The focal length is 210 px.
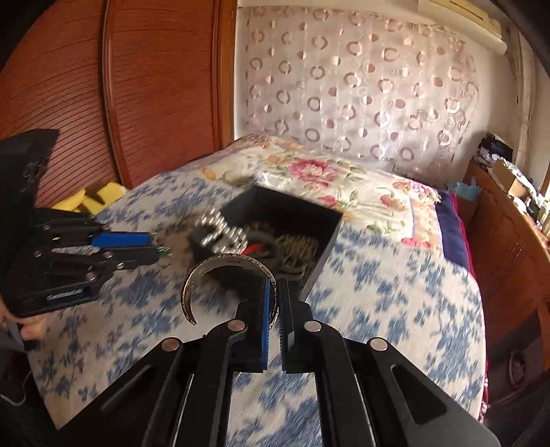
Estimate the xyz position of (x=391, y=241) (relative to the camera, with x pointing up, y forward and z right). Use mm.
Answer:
(-15, 286, 178)

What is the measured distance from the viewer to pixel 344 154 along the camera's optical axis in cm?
189.9

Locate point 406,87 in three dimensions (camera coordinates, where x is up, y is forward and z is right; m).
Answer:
(1.237, 1.228, 1.139)

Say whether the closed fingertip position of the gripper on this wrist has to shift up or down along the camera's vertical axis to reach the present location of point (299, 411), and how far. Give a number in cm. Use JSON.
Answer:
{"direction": "down", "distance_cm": 11.4}

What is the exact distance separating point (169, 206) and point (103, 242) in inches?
8.52

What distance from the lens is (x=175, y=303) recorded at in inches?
8.11

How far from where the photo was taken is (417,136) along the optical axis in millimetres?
1436

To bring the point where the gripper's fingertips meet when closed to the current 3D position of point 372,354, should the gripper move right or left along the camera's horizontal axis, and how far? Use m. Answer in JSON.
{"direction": "right", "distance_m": 0.034}

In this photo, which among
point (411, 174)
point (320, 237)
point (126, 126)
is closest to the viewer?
point (320, 237)

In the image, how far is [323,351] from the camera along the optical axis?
6.5 cm

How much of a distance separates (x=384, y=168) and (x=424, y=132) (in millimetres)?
552

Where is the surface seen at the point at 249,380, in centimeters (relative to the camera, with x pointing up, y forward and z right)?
(-13.0, 15.2, -2.2)

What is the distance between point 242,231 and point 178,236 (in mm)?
103

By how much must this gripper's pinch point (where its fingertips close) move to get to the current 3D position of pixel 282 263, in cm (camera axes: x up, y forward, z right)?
(0.1, 10.5, 0.9)

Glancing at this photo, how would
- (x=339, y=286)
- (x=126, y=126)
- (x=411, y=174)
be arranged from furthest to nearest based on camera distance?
(x=411, y=174)
(x=126, y=126)
(x=339, y=286)

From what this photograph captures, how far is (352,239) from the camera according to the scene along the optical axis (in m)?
0.290

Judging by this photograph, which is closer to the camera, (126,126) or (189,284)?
(189,284)

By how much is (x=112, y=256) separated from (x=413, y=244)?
34.41 inches

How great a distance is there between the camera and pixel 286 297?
0.103m

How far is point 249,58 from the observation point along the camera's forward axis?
163.2 centimetres

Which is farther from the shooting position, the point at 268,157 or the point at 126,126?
the point at 268,157

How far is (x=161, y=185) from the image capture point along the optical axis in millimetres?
399

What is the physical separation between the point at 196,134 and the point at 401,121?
1677 millimetres

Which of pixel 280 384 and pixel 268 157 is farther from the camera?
pixel 268 157

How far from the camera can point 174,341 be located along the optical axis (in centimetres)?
6.6

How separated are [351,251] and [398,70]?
1.915 meters

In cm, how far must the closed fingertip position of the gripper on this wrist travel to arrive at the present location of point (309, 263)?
11.4
